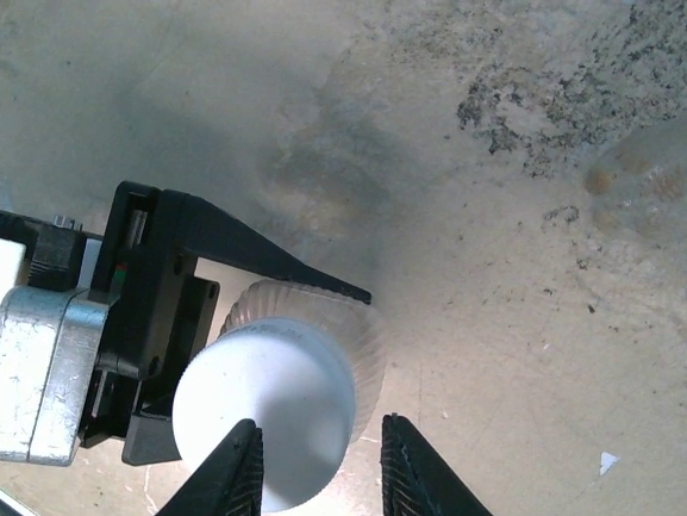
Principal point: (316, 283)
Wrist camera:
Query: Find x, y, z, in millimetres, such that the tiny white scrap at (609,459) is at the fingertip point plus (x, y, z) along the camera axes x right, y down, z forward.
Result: (175, 73, 183)
